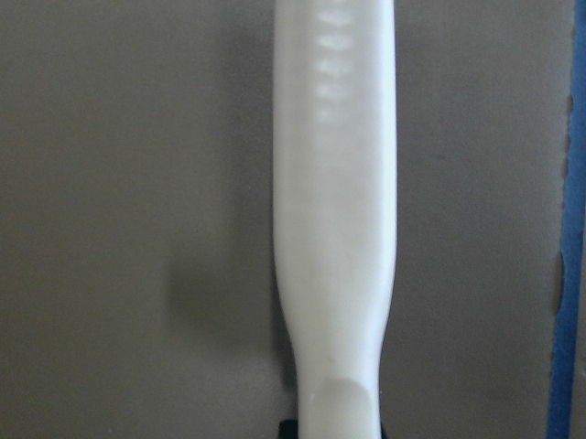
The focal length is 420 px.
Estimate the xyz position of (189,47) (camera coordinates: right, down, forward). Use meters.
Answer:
(-0.049, -0.081, 0.201)

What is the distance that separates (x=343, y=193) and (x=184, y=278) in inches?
3.81

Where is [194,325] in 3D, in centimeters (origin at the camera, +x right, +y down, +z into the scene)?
(-4.7, 5.0, 19.8)

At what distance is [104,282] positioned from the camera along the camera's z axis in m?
0.199

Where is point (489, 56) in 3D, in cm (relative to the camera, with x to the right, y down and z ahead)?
(9.1, -7.6, 19.8)

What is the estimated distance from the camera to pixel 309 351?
0.135 metres

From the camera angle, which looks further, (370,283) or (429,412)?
(429,412)

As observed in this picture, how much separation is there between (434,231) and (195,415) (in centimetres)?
14.0

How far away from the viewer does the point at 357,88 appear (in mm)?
145

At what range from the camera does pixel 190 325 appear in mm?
198

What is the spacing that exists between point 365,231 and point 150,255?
0.361 feet

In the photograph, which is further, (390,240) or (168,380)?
(168,380)

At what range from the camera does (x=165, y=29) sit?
20.1cm

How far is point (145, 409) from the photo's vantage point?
197 mm

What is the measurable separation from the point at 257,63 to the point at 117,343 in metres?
0.147

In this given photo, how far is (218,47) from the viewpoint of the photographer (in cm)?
20.0

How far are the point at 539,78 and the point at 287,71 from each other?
0.126 meters

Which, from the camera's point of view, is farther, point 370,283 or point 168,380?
point 168,380

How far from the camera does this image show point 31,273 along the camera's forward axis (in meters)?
0.200

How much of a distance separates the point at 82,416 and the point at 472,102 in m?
0.234

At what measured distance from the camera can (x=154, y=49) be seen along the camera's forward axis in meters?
0.201
